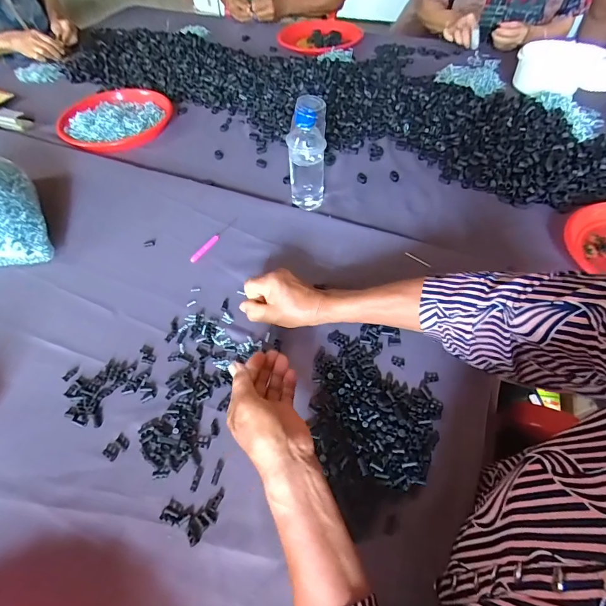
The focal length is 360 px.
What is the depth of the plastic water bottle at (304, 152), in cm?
61.1
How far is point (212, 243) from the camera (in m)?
0.596
